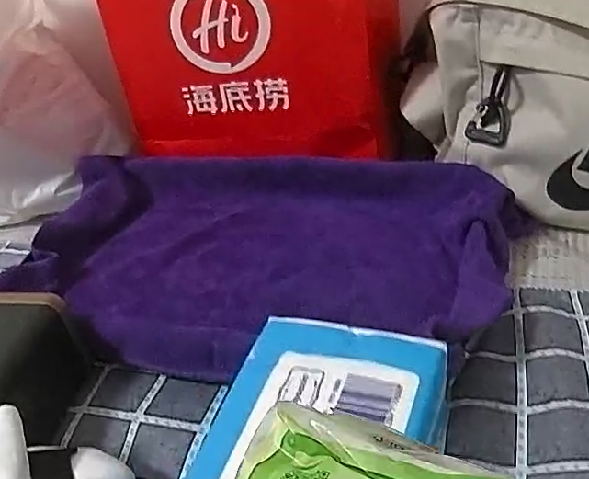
From where this photo was taken, how far away is the surface at (84, 182)?
a) 20.9 cm
b) 49.5 cm
c) 76.3 cm
d) 32.2 cm
b)
From where this photo was taken, how far away is the surface at (201, 427)?
a) 47.6 cm
b) 29.2 cm
b)
From where this photo was taken, how far away is the surface at (396, 280)?
a) 36.5 cm
b) 59.5 cm
c) 96.8 cm
d) 22.4 cm
a)
From where this photo was taken, how far away is the surface at (222, 252)?
a) 26.9 cm
b) 42.2 cm
c) 11.0 cm
d) 17.2 cm
b)
From where this photo was taken, how far away is the surface at (434, 39)?
a) 40.8 cm
b) 21.9 cm
a)
From where this photo was taken, how far away is the surface at (99, 469)?
a) 24.5 cm
b) 72.9 cm
c) 125.8 cm
d) 42.2 cm
a)
Find the depth of the surface at (187, 54).
a) 45.0 cm
b) 22.3 cm
a)
How far does the surface at (396, 280) sit from the surface at (187, 54)?
a) 48.1 cm
b) 25.3 cm
c) 13.3 cm
b)
